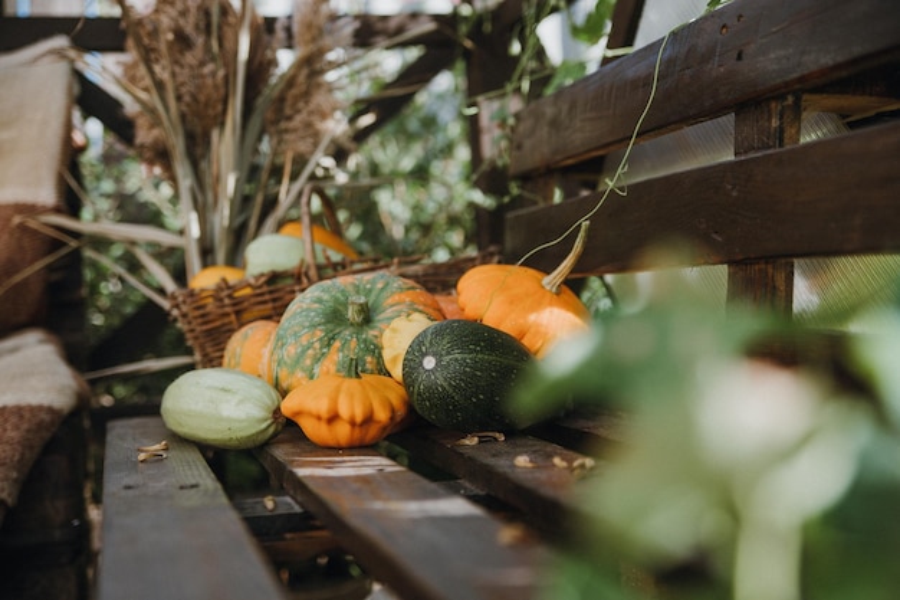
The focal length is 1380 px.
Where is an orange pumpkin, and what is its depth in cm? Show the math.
Location: (525, 301)
Endpoints: (457, 294), (587, 308)
Apparent span = sqrt((587 - 457)^2 + (308 - 294)^2) = 131 px
Real span: about 15.4 cm
Depth = focal length * real span / apparent span = 1380 * 15.4 / 131 = 162.2 cm
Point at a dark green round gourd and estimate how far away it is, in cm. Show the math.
Location: (465, 376)
Endpoints: (406, 354), (528, 423)
Apparent span = sqrt((528 - 406)^2 + (423 - 354)^2) = 140 px
Real span: about 15.0 cm
Depth = focal length * real span / apparent span = 1380 * 15.0 / 140 = 147.9 cm
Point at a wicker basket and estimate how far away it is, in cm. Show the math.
Location: (281, 289)
Endpoints: (177, 321), (496, 252)
Apparent span = sqrt((496 - 177)^2 + (321 - 252)^2) = 326 px
Real span: about 46.3 cm
Depth = focal length * real span / apparent span = 1380 * 46.3 / 326 = 196.0 cm
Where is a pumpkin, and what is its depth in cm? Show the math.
Location: (342, 325)
Endpoints: (272, 363), (420, 285)
Apparent span = sqrt((420 - 272)^2 + (363 - 285)^2) = 167 px
Real span: about 20.2 cm
Depth = focal length * real span / apparent span = 1380 * 20.2 / 167 = 166.9 cm
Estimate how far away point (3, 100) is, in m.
2.395
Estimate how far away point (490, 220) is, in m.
2.536
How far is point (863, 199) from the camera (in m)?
1.274
